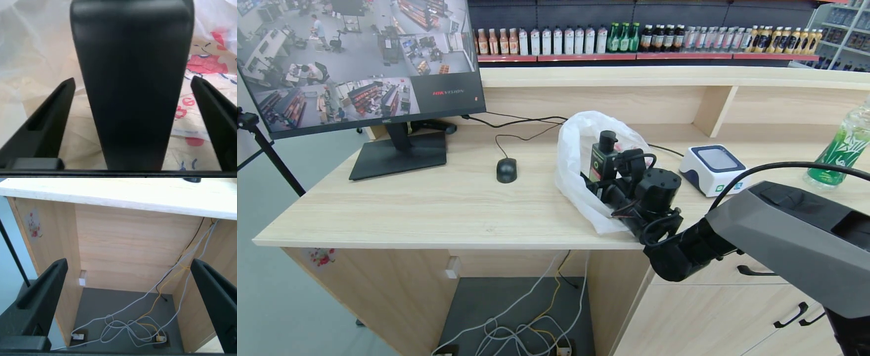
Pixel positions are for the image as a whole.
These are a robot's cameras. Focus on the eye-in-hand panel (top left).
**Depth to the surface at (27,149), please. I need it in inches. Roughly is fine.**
3 in.

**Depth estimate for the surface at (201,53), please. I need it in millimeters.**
198 mm.

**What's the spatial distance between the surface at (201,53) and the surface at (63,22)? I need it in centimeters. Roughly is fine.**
16 cm.

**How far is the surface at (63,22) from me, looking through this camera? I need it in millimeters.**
156 mm.

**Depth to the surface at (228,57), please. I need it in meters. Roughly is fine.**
0.18 m.

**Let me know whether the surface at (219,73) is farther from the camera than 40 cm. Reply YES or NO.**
NO.

